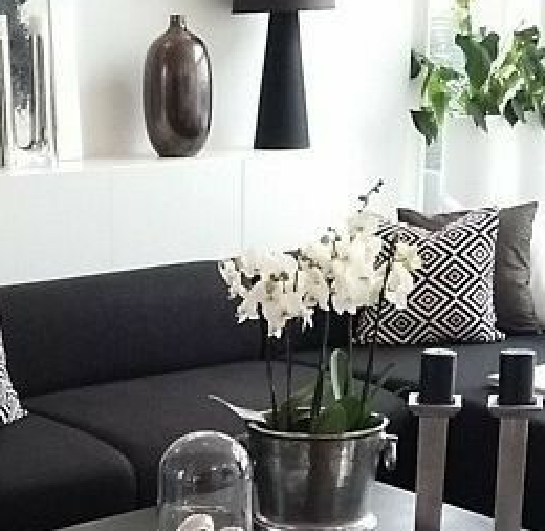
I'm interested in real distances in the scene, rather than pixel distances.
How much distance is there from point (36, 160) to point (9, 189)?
1.31 feet

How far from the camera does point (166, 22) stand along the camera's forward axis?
5.54 m

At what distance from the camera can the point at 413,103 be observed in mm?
6345

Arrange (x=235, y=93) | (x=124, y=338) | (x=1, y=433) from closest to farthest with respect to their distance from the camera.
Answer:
(x=1, y=433) → (x=124, y=338) → (x=235, y=93)

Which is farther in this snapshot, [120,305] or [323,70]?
[323,70]

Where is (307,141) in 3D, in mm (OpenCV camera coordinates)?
(123, -446, 5631)

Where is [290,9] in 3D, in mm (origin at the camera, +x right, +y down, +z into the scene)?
(58, -891, 5470)

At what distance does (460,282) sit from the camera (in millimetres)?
4755

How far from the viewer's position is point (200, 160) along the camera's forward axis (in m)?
5.22

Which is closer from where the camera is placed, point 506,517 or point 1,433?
point 506,517

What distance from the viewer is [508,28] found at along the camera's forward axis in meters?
6.82

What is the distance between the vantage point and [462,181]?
21.8 ft

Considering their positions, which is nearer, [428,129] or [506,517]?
[506,517]

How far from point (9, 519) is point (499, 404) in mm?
1234

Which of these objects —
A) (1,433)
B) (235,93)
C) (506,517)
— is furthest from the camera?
(235,93)

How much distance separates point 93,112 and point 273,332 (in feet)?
8.04

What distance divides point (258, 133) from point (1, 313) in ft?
5.42

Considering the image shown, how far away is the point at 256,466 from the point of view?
3.25 m

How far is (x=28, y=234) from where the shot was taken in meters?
4.76

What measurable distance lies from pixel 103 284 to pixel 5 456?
3.26ft

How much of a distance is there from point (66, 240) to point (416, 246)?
1.10 m

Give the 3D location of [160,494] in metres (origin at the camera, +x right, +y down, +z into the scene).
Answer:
(-0.23, 0.46, 3.05)

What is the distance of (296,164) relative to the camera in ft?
18.1
